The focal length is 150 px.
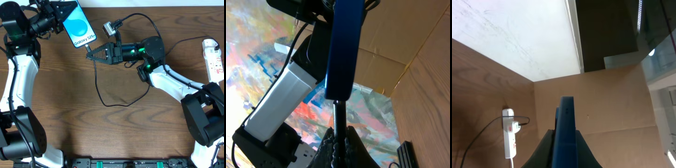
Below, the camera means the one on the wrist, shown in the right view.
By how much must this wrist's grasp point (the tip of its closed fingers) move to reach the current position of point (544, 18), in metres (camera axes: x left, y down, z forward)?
(0.054, -0.218, 0.329)

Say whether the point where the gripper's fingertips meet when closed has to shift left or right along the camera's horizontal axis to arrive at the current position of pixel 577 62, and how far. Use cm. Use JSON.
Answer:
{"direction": "right", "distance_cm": 7.6}

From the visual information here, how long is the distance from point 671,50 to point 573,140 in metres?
3.504

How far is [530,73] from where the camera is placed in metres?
0.924

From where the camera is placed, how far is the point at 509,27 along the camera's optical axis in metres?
0.443

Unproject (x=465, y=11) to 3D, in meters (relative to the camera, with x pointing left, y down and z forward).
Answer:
(0.235, -0.174, 0.359)

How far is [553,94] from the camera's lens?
1.082 meters

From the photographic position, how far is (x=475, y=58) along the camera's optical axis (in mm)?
553

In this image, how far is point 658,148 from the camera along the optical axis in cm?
89.2

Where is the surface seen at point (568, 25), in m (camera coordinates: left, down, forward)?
(-0.015, -0.184, 0.479)

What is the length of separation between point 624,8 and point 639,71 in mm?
401

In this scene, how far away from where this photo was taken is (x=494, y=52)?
0.589 metres

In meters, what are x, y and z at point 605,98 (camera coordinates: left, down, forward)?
(-0.276, 0.094, 1.001)

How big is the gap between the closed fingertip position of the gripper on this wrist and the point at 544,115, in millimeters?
999

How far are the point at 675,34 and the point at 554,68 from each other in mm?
2703

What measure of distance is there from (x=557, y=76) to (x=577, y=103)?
0.759ft

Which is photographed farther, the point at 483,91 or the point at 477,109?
the point at 483,91

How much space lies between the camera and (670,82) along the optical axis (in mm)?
2675

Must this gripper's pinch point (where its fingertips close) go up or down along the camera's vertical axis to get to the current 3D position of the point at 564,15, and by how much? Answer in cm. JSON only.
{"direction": "up", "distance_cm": 22.7}

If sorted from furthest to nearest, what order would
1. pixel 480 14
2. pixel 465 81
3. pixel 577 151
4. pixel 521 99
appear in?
pixel 521 99 > pixel 465 81 > pixel 480 14 > pixel 577 151

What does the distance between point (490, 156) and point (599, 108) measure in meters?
0.681

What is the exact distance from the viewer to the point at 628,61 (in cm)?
103.0

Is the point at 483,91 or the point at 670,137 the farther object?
the point at 670,137

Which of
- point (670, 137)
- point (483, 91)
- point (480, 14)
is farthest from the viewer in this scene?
point (670, 137)

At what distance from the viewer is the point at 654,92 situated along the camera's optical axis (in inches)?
124.70

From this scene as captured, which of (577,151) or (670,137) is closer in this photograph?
(577,151)

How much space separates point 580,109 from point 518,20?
735 millimetres
